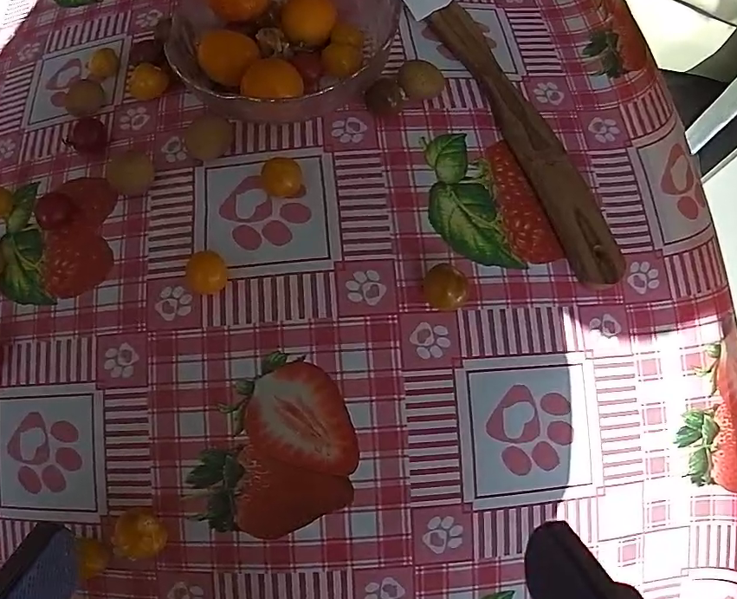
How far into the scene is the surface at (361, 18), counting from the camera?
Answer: 29.3 cm
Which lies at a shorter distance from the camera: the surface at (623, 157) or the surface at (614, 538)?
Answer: the surface at (614, 538)
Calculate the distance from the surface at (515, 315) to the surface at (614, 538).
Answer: 12.7 cm
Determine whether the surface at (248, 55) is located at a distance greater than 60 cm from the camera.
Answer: no
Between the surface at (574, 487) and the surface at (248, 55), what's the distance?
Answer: 28.5 cm
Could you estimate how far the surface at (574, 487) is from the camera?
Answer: 24.3 cm
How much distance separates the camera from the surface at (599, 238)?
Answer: 27.1 cm
